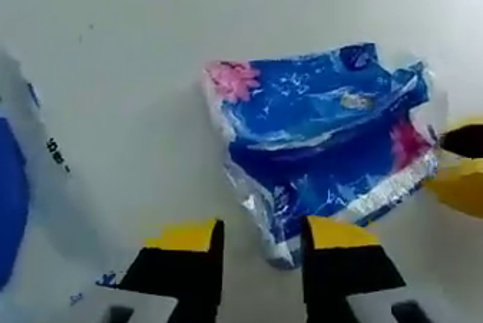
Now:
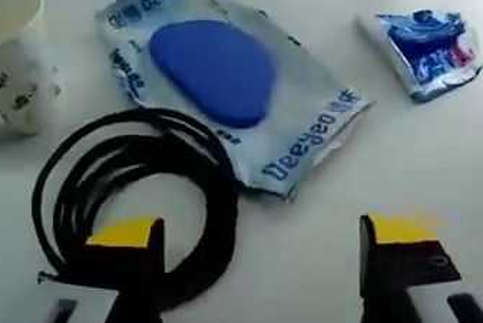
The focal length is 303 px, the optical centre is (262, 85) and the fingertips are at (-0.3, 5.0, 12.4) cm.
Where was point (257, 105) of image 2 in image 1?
[2, 257]
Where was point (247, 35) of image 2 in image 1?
[9, 130]
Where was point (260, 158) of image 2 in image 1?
out of view
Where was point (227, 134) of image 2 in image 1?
out of view
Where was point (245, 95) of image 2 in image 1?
out of view
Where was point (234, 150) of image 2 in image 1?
out of view
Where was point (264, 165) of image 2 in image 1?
out of view
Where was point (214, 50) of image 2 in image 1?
out of view
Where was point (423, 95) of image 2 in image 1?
[290, 263]
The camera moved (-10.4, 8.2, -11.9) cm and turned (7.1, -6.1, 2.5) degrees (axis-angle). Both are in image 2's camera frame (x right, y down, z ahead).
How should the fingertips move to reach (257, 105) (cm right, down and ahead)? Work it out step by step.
Match in image 1: (2, 257)
Lens distortion: too large to triangulate
Depth ≈ 19.6 cm
Right of the camera = (x − centre x) × depth ÷ focal length = (257 − 262) × 19.6 ÷ 303 = -0.3 cm
Down from the camera = (y − centre y) × depth ÷ focal length = (105 − 85) × 19.6 ÷ 303 = 1.3 cm
Offset = (right, down, depth) − fingertips = (-0.3, 1.3, 19.6) − (-0.3, 5.0, 12.4) = (0.0, -3.7, 7.2) cm
Is that point where the fingertips would close? no
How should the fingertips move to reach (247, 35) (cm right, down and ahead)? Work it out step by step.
Match in image 1: (9, 130)
Lens distortion: too large to triangulate
Depth ≈ 23.9 cm
Right of the camera = (x − centre x) × depth ÷ focal length = (247 − 262) × 23.9 ÷ 303 = -1.2 cm
Down from the camera = (y − centre y) × depth ÷ focal length = (35 − 85) × 23.9 ÷ 303 = -3.9 cm
Offset = (right, down, depth) − fingertips = (-1.2, -3.9, 23.9) − (-0.3, 5.0, 12.4) = (-0.9, -8.9, 11.5) cm
Is that point where the fingertips would close? no
